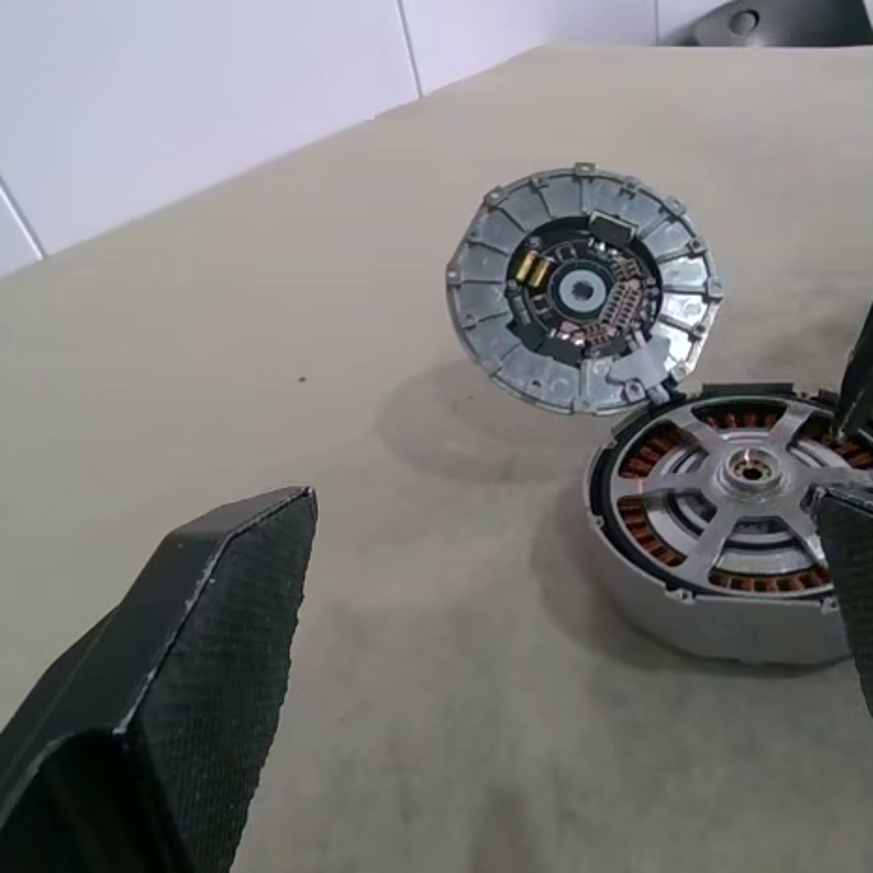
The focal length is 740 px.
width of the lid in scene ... 8.2 centimetres.
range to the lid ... 23.1 centimetres.
